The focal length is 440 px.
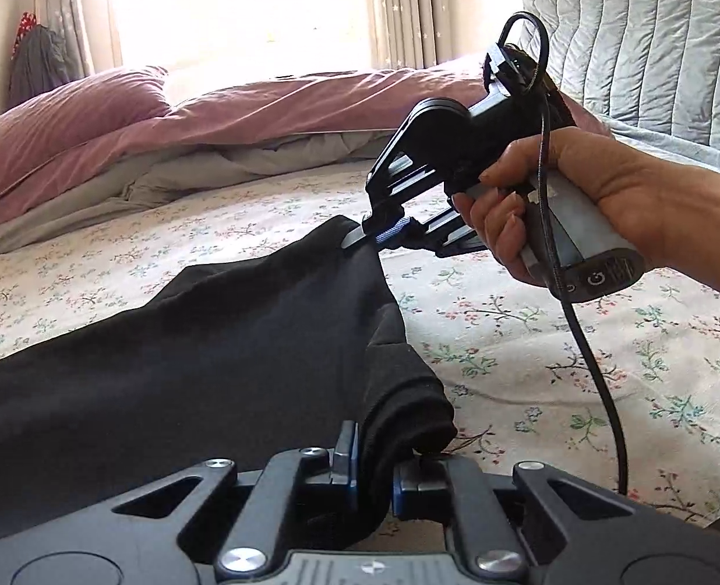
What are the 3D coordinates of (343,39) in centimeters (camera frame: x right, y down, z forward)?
(-11.4, -160.2, 240.3)

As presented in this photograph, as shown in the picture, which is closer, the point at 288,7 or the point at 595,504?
the point at 595,504

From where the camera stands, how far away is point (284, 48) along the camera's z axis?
2360 millimetres

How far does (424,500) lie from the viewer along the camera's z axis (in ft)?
0.296

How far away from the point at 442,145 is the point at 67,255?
60.4cm

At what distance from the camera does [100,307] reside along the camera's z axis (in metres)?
0.400

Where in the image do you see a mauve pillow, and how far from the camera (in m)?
(66, 122), 0.736 m

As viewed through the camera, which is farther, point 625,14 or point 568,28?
point 568,28

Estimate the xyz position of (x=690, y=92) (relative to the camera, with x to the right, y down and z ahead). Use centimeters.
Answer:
(87.7, -57.2, 82.5)

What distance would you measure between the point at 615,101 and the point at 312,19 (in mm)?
1976

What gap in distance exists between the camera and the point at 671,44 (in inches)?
33.62

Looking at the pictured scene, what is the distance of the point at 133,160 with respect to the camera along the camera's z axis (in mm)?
756

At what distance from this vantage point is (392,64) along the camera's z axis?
2.345 m

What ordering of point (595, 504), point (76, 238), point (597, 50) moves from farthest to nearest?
point (597, 50) → point (76, 238) → point (595, 504)

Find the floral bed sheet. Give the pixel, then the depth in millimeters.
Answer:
(561, 344), 278 millimeters

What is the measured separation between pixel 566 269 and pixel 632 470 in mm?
112

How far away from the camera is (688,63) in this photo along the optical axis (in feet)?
2.657

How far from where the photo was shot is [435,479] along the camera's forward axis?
95 mm

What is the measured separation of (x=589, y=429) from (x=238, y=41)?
2782 millimetres

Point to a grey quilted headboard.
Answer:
(706, 46)
